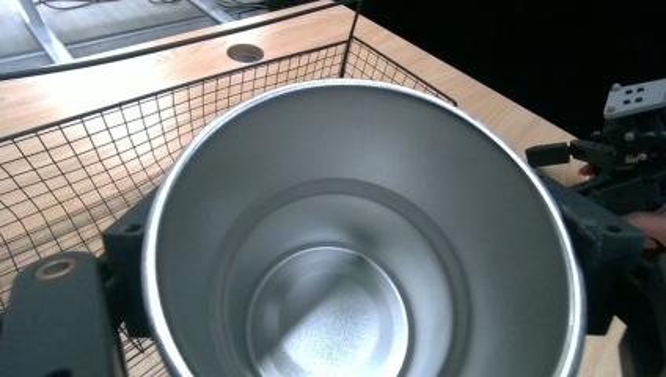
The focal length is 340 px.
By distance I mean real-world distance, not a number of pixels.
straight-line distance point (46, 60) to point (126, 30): 14.8 inches
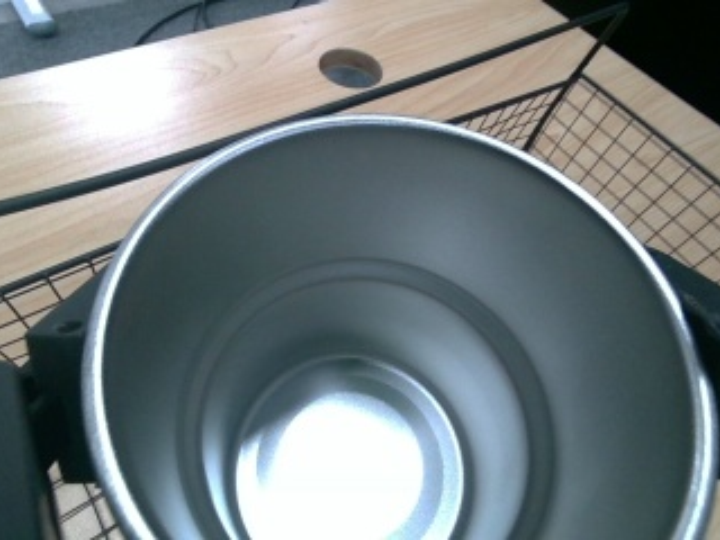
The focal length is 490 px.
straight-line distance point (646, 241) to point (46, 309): 13.9 inches
